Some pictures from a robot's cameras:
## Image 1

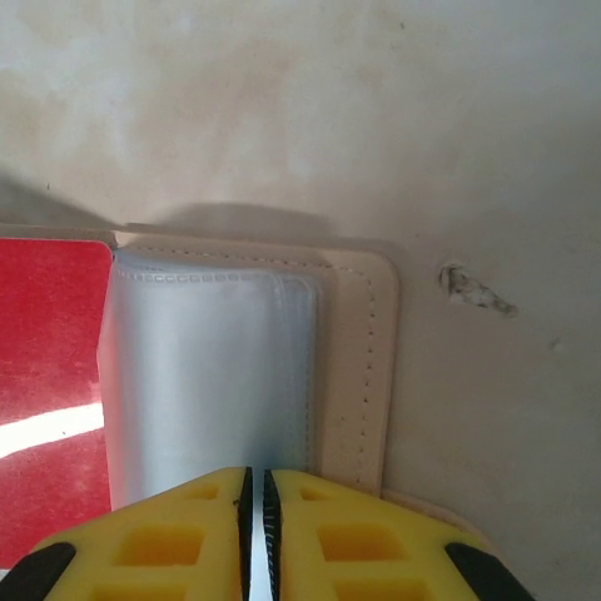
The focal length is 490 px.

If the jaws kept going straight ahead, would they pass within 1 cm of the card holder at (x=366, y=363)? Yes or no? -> No.
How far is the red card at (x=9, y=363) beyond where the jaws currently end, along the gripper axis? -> Estimated 2.5 cm.
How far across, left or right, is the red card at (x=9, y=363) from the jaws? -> I'd say 5.7 cm left.
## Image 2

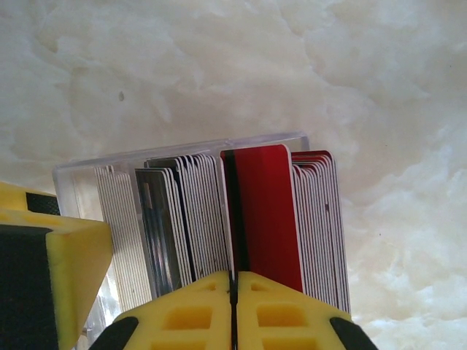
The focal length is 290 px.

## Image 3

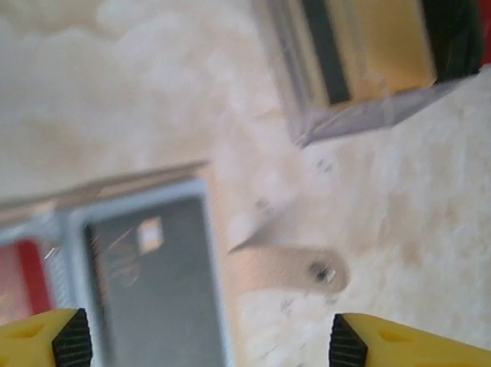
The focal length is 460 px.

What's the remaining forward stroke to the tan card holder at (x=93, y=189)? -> Roughly 7.8 cm ahead of the tips.
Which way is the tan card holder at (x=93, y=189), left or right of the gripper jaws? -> The tan card holder at (x=93, y=189)? left.
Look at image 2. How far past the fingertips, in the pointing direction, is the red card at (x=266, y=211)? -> About 0.6 cm.
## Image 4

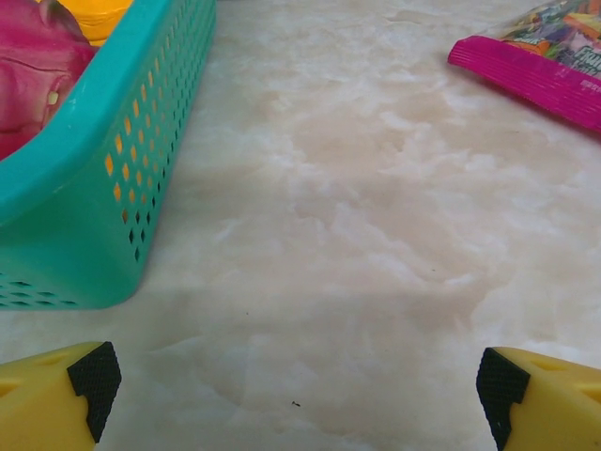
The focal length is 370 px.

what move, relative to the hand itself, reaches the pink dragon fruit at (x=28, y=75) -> 12.4 cm left, 6.1 cm up and 11.1 cm forward.
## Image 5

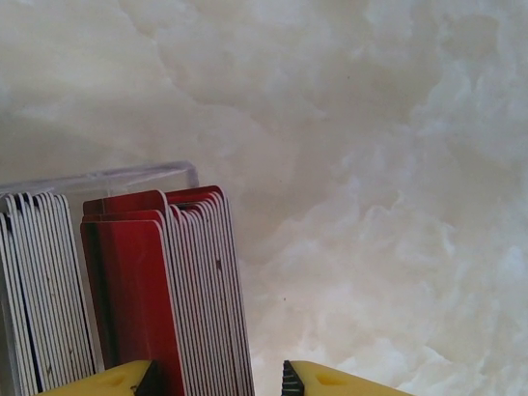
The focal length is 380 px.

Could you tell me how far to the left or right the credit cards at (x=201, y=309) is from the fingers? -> 0.5 cm left or so.
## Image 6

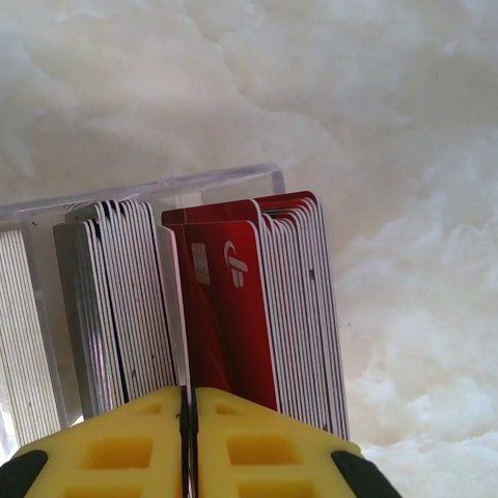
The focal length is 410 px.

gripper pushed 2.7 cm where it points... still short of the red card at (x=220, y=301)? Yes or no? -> No.
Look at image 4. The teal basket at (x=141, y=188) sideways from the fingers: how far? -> That's 7.0 cm left.
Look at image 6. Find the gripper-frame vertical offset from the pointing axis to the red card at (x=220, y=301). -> Looks like 2.1 cm up.
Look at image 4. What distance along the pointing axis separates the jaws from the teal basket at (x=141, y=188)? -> Approx. 8.7 cm.
